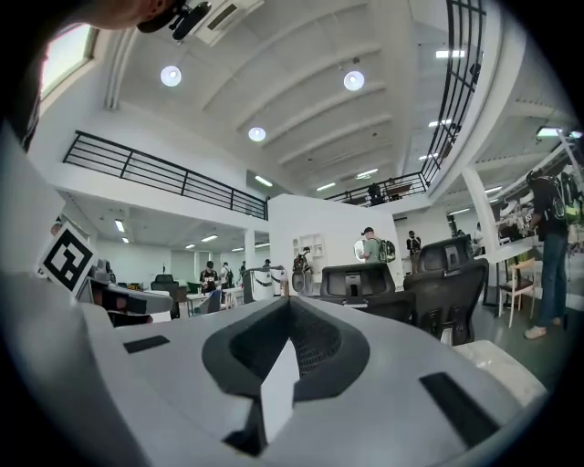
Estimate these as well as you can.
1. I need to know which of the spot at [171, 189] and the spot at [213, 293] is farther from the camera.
spot at [171, 189]
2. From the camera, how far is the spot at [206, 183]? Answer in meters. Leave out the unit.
3.30
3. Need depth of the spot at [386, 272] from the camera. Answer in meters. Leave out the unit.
0.52
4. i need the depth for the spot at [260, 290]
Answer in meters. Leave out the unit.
3.21
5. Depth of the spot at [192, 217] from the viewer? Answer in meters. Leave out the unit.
2.86
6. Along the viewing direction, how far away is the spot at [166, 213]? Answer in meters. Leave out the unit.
2.46
